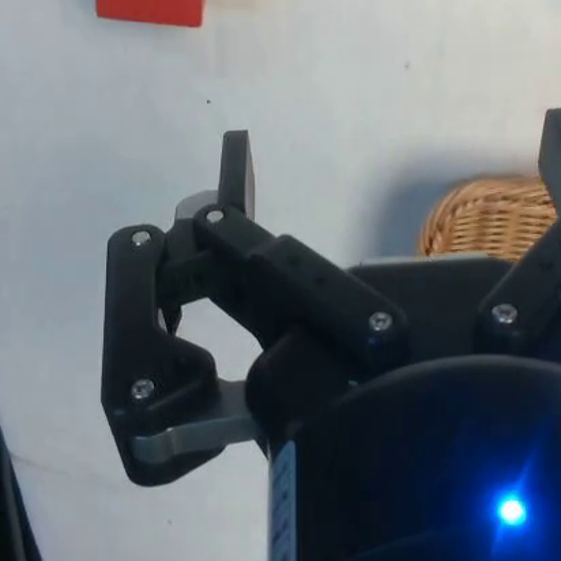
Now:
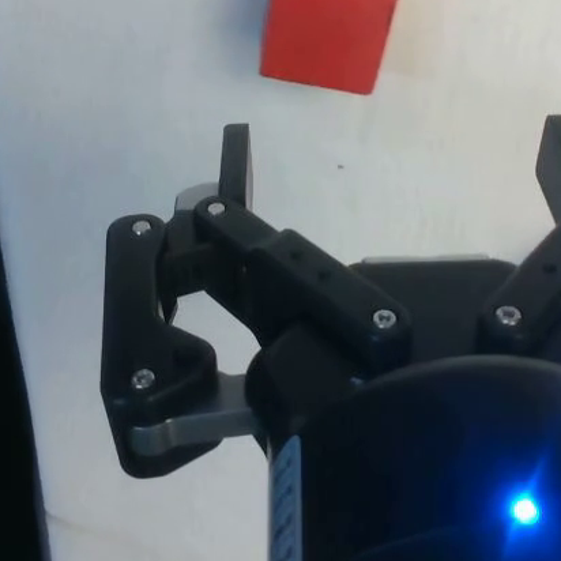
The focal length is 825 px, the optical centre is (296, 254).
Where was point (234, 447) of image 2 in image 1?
hidden
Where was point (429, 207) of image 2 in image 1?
[297, 132]
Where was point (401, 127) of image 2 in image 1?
[255, 59]
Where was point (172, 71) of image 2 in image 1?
[39, 25]
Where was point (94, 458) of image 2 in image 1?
[41, 396]
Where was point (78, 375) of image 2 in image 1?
[11, 318]
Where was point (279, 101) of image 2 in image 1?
[141, 44]
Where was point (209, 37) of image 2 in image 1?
out of view
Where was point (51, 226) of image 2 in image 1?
out of view
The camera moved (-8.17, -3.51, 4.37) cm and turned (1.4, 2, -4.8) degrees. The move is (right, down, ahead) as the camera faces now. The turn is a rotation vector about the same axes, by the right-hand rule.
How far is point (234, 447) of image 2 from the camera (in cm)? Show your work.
Same point in image 1: hidden, so can't triangulate
Depth by eye ≈ 55.6 cm
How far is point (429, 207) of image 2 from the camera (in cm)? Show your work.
Same point in image 1: (297, 132)
Lens distortion: small
Corrected for the turn = (297, 132) rotated by (-1.4, -2, 4.8) degrees = (278, 152)
Disparity in x = 278 - 429 = -151 px
Pixels from centre = 278 - 296 = -18 px
Depth = (focal length * move right - pixels from centre * move ahead) / disparity = (825 * (-8.17) - (-18) * 4.37) / (-151) = (-6740.25 - (-78.66)) / (-151) = -6661.59 / (-151) = 44.1 cm
